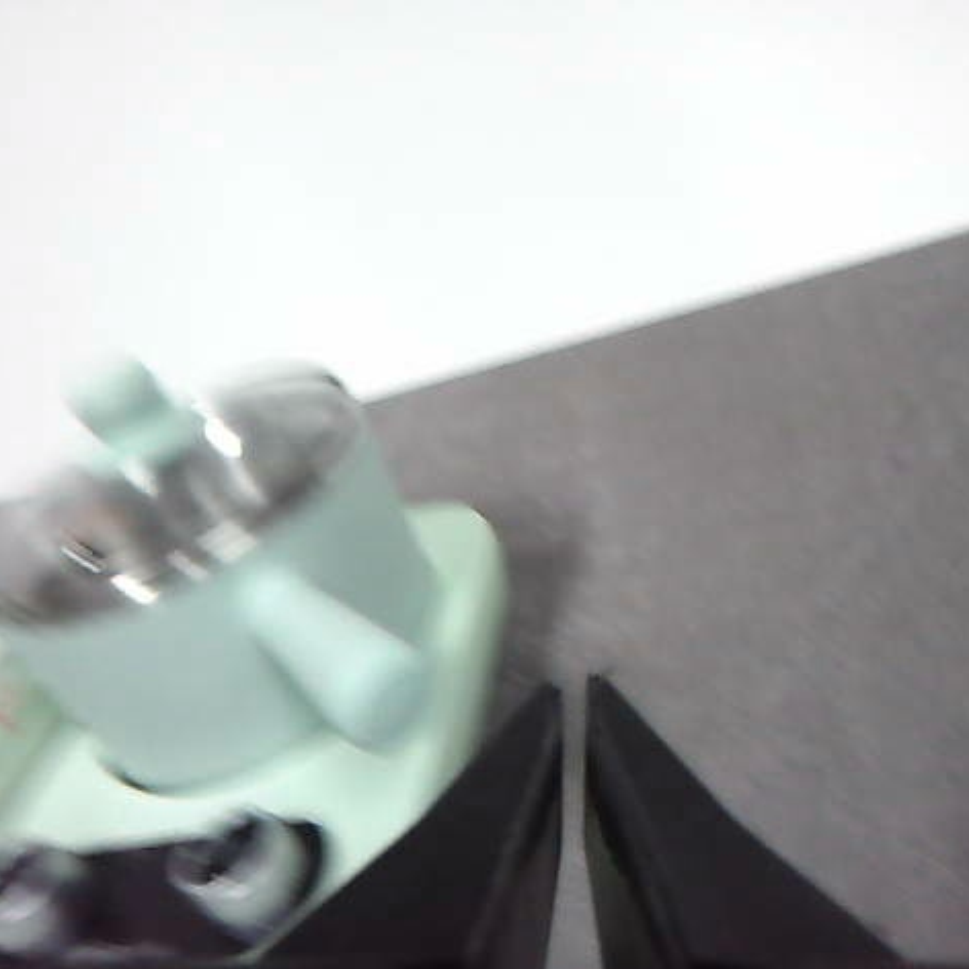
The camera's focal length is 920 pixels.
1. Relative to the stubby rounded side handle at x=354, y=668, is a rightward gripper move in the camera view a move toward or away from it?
away from
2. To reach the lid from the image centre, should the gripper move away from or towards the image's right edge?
away from
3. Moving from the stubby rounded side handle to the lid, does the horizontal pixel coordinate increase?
no
